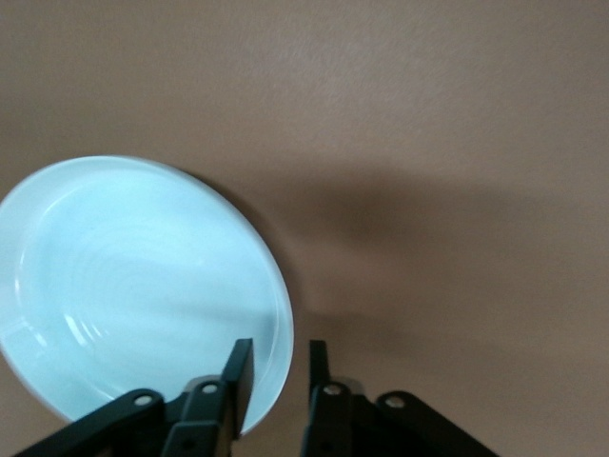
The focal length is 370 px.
How much lateral travel brings the tool tip in line with the plate at (136, 275)? Round it.
Left 9 cm.
Forward gap along the tool axis between gripper tips and the plate at (136, 275)? Round it.
6 cm.
